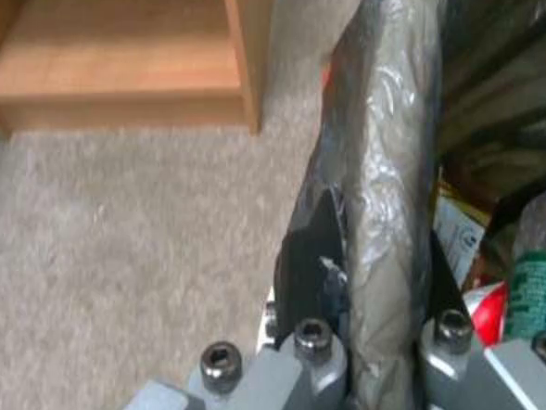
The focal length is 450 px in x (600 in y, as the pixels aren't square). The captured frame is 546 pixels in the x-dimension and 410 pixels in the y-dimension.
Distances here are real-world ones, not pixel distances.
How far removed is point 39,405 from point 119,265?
5.81 inches

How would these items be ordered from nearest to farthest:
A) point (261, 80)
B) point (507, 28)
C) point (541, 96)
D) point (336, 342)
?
point (336, 342), point (507, 28), point (541, 96), point (261, 80)

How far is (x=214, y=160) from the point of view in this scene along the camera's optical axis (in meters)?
0.642

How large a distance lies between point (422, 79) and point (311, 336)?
2.06 inches

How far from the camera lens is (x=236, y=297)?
544 mm

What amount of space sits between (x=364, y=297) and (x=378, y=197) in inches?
0.67

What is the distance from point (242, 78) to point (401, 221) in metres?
0.515

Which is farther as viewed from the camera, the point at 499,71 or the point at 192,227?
the point at 192,227

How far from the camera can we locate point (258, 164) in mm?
629

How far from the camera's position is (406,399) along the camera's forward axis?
0.091 m

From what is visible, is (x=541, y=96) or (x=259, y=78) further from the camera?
(x=259, y=78)

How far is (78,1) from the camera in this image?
0.727 meters

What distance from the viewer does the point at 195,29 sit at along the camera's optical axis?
66.7cm

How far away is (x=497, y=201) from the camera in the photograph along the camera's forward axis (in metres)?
0.251

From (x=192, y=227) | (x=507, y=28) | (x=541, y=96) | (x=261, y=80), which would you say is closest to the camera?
(x=507, y=28)

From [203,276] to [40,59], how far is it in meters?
0.357

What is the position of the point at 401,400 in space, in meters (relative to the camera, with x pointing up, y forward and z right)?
(-0.030, 0.090, 0.026)

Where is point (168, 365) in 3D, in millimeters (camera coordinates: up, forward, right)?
(-137, 516, -118)

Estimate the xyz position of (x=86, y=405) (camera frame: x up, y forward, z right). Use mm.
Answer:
(-168, 506, -207)

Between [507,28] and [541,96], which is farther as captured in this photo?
[541,96]

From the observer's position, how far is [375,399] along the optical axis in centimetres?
9.0

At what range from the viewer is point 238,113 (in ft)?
2.138

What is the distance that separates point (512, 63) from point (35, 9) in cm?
73.5
